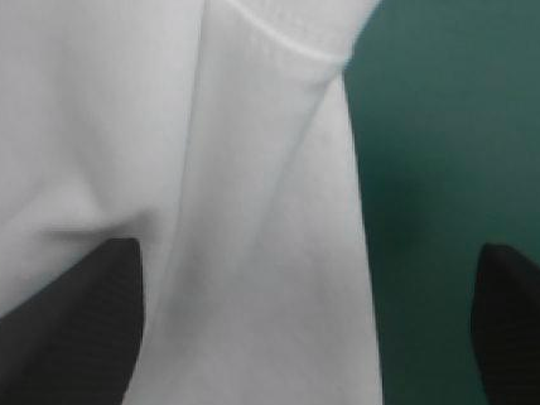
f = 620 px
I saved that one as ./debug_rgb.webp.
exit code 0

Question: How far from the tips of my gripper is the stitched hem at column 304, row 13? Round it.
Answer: Around 2 inches to the stitched hem at column 304, row 13.

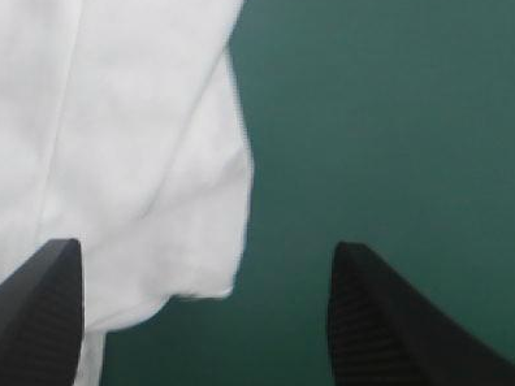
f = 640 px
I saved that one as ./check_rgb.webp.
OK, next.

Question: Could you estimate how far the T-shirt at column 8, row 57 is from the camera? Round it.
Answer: About 10 inches.

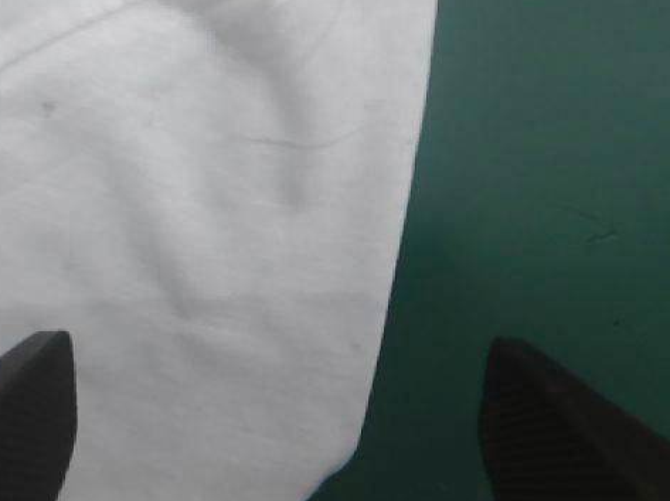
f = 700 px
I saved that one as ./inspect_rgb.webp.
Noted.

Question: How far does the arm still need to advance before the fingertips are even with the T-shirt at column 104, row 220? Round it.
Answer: Close to 2 inches.

